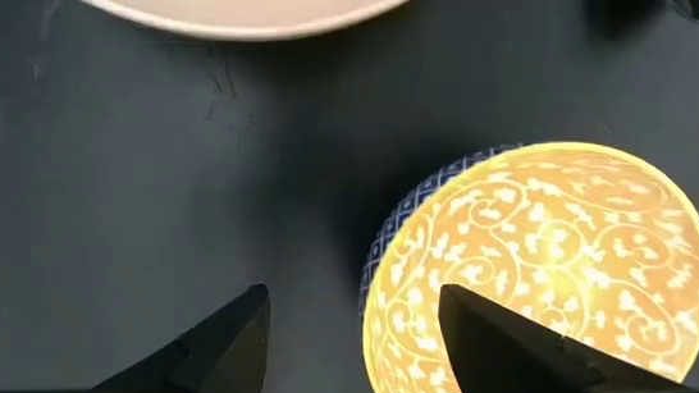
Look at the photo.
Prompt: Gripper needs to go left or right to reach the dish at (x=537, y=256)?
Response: Right

